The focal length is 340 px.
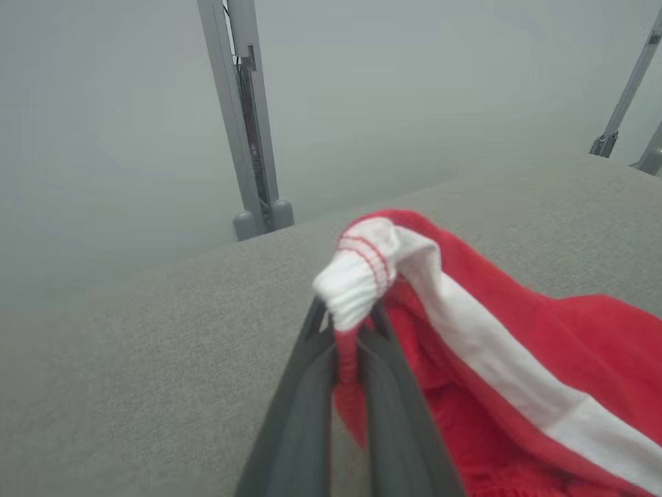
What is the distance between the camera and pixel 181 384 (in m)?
0.23

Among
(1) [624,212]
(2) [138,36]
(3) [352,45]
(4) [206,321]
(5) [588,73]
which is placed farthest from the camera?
(5) [588,73]

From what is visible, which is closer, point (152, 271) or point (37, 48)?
point (152, 271)

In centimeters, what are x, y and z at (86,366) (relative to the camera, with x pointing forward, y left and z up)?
(25.1, 17.9, -8.7)

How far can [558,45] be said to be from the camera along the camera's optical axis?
69.3 cm

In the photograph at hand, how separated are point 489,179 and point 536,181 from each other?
2.50 inches

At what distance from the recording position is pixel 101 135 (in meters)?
0.48

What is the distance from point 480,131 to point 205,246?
0.64 meters

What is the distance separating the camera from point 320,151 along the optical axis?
64.4 cm

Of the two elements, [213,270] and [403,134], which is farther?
[403,134]

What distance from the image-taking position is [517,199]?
41.3 centimetres

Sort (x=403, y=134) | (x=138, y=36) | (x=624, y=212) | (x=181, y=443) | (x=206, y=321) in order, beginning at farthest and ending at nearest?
(x=403, y=134), (x=138, y=36), (x=624, y=212), (x=206, y=321), (x=181, y=443)

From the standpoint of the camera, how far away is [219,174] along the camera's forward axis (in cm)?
58.6

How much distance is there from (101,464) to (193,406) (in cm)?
5.6

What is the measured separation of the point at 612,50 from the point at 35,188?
117.0 centimetres

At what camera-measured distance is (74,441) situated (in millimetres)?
206

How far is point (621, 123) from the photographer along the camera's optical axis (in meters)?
0.88

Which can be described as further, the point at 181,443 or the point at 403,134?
the point at 403,134

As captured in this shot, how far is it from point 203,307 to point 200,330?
27mm

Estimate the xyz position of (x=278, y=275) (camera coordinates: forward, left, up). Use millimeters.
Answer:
(320, 48, -25)

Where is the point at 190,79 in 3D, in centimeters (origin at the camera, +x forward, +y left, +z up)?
(49.0, 19.5, 23.6)

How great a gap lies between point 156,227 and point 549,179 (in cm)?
61.8

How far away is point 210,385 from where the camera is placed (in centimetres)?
23.0
